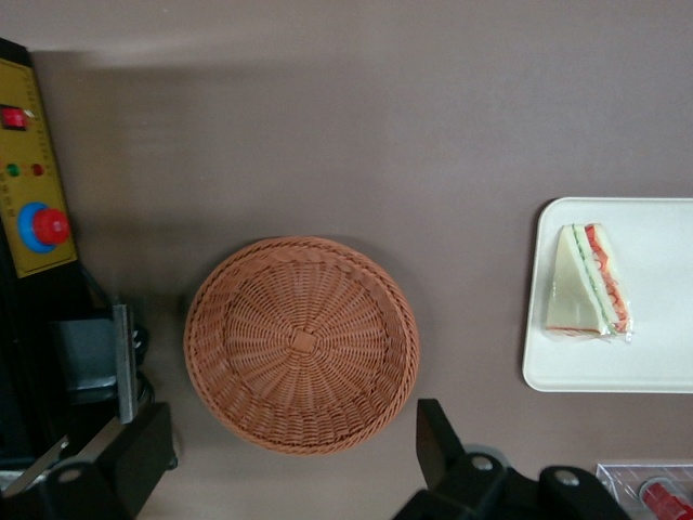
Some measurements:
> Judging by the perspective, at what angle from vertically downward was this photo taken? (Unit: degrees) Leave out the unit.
13
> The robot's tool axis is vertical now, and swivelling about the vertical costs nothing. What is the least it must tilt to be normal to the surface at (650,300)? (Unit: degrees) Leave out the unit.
0
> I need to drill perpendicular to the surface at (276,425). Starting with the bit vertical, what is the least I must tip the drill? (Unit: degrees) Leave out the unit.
53
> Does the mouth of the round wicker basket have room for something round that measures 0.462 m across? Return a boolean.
false
